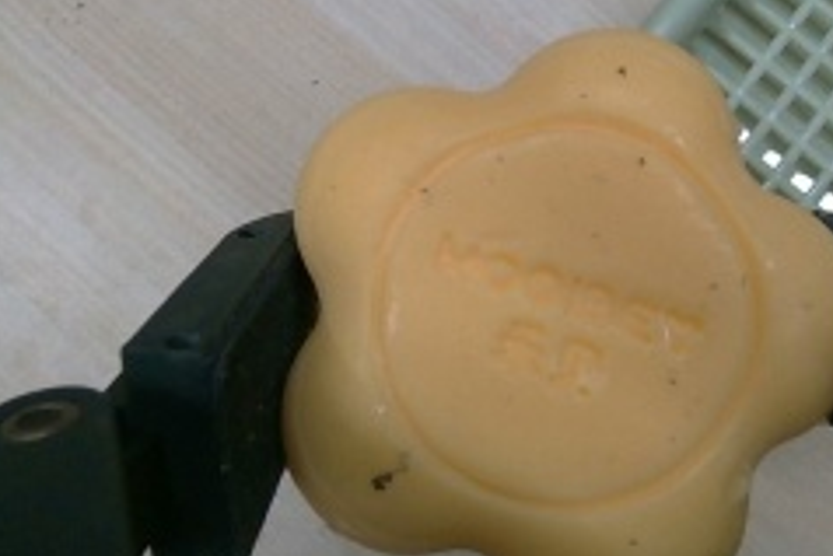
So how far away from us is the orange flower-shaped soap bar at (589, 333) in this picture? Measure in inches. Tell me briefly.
2.9 inches or so.
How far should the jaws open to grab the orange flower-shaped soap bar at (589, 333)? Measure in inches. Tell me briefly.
2.3 inches, roughly.
